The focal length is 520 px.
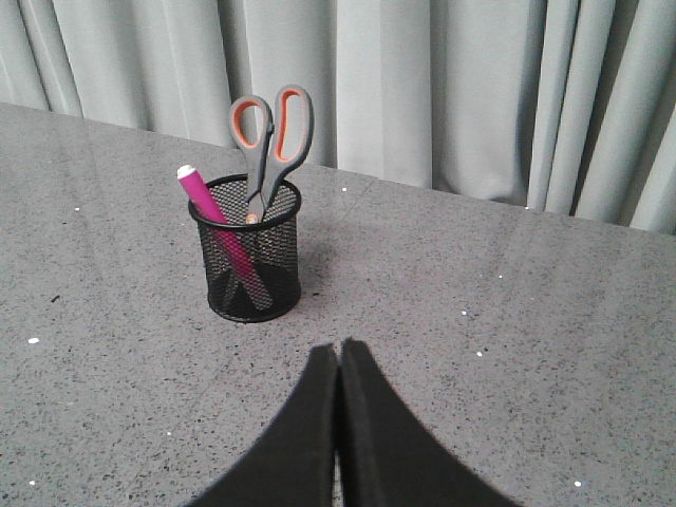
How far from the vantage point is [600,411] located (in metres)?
0.37

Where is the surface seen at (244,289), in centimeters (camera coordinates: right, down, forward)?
(-8.1, 4.0, 43.1)

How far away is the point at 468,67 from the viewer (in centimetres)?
59.9

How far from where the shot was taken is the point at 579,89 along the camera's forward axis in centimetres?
55.1

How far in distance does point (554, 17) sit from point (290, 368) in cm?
43.1

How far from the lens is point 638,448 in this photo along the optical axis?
13.48 inches

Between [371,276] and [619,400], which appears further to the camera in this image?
[371,276]

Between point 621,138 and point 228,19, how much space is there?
48.8 centimetres

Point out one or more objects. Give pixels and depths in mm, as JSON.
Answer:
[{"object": "bin", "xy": [245, 255], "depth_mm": 410}]

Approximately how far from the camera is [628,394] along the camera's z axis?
380 millimetres

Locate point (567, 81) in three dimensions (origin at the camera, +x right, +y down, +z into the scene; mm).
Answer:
(240, -171, 555)

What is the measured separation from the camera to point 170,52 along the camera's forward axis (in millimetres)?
691

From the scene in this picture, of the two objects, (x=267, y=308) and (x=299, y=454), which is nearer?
(x=299, y=454)

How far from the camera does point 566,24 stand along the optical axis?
0.52 m

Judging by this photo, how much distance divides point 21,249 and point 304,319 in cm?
29.2

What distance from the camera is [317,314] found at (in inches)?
17.50

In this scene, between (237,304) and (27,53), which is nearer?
(237,304)

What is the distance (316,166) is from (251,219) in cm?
27.0
